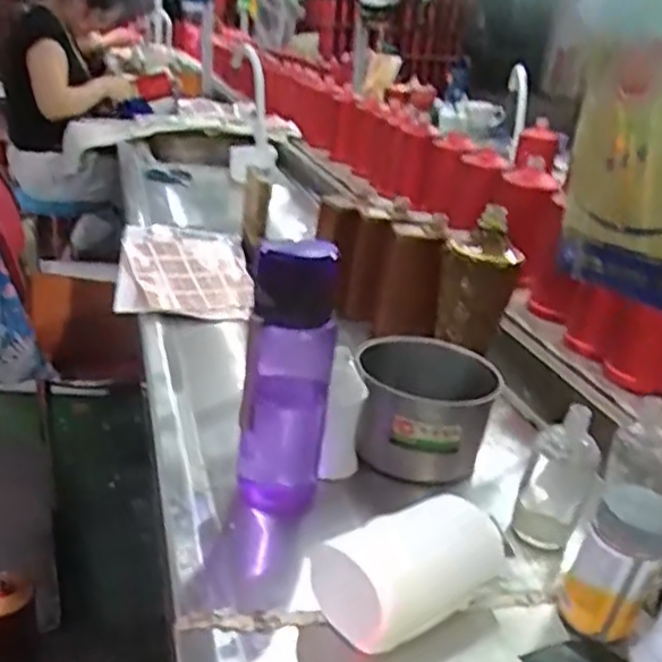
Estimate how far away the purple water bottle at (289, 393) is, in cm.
59.5
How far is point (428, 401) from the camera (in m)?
0.670
